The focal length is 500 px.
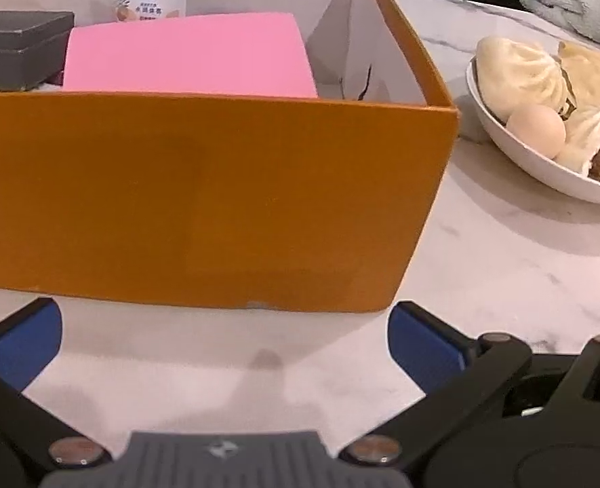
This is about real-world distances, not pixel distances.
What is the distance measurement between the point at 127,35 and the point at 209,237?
95 millimetres

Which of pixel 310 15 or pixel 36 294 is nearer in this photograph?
pixel 36 294

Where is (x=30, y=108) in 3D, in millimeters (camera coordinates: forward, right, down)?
(153, -92, -46)

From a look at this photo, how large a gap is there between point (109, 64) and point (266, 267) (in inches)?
4.26

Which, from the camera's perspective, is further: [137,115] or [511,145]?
[511,145]

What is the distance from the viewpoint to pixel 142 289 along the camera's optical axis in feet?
0.750

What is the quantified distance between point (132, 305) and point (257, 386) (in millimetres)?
73

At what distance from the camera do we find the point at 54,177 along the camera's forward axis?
17.6 centimetres

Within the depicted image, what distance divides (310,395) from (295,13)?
10.01 inches

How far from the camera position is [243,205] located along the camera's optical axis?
0.628ft

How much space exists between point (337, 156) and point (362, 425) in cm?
11.5

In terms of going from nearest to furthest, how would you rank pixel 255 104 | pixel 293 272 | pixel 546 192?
pixel 255 104
pixel 293 272
pixel 546 192

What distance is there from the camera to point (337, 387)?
222mm

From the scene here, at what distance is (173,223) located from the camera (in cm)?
19.7

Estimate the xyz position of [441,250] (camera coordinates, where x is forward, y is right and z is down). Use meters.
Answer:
(0.286, 0.082, 0.004)

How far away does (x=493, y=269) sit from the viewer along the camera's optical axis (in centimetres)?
28.0

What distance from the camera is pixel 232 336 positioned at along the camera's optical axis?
23.3 cm

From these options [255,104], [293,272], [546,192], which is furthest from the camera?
[546,192]

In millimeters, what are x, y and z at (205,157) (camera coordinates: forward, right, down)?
(174, -33, -30)

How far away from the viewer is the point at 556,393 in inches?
2.95

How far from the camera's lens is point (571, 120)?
0.305 m

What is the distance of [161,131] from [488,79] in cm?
26.5

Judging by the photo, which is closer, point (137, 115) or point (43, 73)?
point (137, 115)
